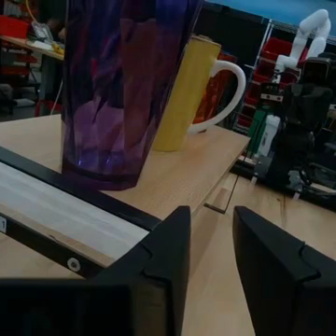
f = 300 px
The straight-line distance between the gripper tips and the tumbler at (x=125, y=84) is 0.123 m.
